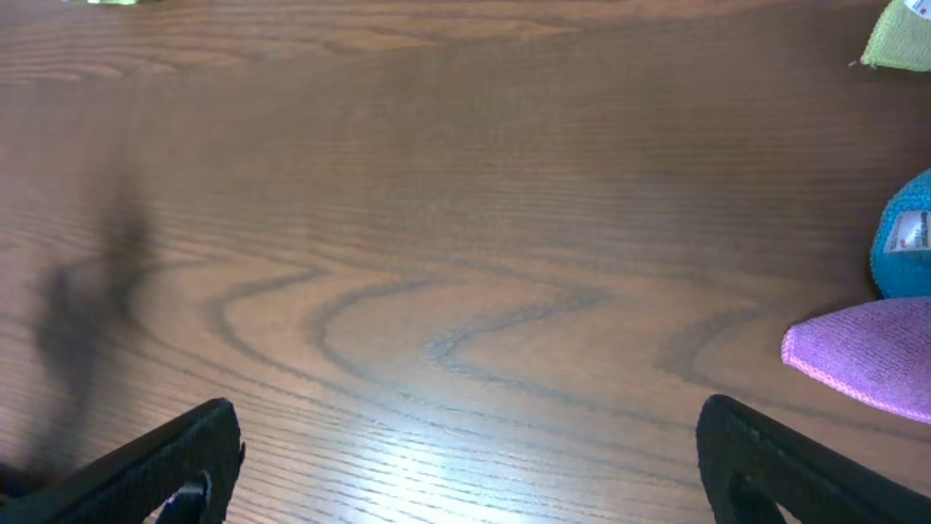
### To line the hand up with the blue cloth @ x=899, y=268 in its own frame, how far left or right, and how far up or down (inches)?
To line the gripper up with the blue cloth @ x=899, y=268 in its own frame, it should move 8.4 in to the right and 1.1 in down.

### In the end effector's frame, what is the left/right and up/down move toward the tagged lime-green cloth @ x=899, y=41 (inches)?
The gripper should go 8.8 in to the right and 2.9 in up.

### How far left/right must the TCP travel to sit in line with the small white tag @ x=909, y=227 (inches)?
It comes to 8.5 in to the right.

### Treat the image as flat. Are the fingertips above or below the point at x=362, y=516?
The fingertips appear above the point at x=362, y=516 in the image.

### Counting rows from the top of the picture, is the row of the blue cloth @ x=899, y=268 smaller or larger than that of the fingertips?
The row number is smaller for the blue cloth @ x=899, y=268.

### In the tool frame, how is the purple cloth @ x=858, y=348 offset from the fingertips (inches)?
In the end effector's own frame, reaching the purple cloth @ x=858, y=348 takes a move of 7.3 in to the right, 2.3 in down and 4.4 in forward.

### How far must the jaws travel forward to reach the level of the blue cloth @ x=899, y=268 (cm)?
Approximately 13.5 cm.

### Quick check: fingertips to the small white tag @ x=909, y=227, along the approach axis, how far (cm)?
Around 14.3 cm forward.

